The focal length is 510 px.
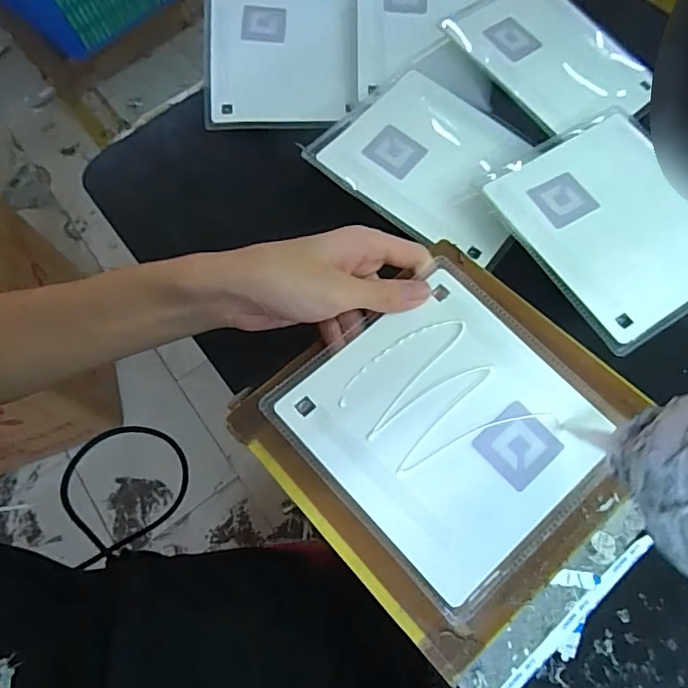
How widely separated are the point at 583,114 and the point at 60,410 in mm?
1100

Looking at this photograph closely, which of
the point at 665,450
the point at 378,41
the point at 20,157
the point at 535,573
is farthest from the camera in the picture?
the point at 20,157

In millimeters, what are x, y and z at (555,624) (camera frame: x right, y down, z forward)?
(133, 177, 287)

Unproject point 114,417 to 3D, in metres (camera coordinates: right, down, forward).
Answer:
(-0.496, 0.174, 1.181)

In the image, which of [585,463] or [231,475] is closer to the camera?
[585,463]

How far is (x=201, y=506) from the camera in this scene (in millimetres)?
1124

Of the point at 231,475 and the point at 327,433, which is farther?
the point at 231,475

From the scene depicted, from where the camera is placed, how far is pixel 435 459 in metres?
0.290

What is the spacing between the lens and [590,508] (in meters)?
0.265

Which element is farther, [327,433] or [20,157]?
[20,157]

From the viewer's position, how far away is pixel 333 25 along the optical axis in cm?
53.5

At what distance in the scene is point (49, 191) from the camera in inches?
66.13

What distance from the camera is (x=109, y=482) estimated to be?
119.5 cm

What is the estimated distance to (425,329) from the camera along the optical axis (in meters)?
0.325

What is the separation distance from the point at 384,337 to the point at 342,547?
132 millimetres

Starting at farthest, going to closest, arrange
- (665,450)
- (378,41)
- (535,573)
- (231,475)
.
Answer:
(231,475)
(378,41)
(535,573)
(665,450)

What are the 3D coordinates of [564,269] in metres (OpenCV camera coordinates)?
(0.158, -0.051, 0.356)

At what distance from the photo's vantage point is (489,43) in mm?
457

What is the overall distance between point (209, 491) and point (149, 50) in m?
1.433

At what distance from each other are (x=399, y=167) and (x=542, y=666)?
37.7 centimetres

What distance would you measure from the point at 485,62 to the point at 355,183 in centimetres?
15.5

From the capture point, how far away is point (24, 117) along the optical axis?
5.967 feet

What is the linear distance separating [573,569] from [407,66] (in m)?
0.447
